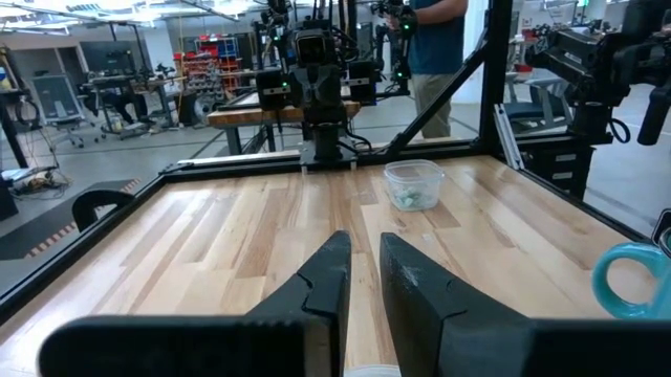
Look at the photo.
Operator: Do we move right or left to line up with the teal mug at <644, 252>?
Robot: The answer is right.
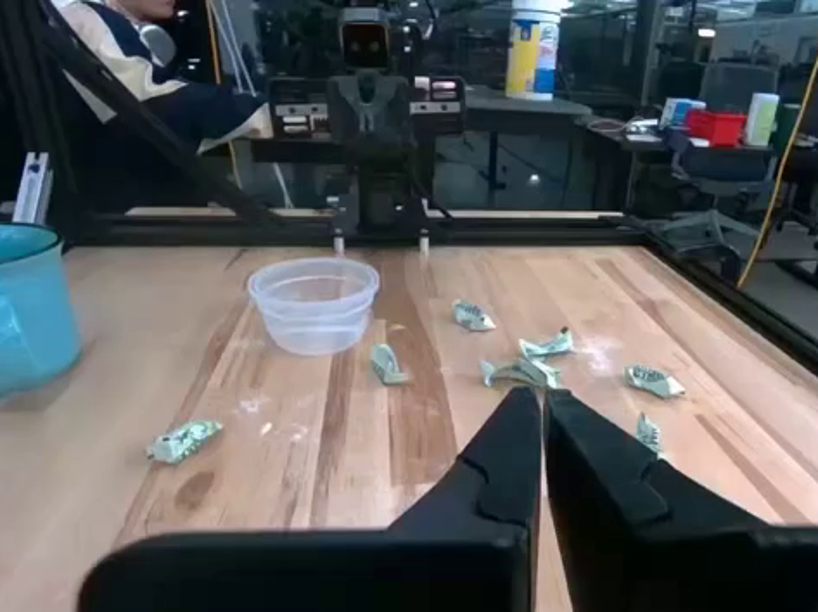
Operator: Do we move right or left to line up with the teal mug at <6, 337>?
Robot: The answer is left.
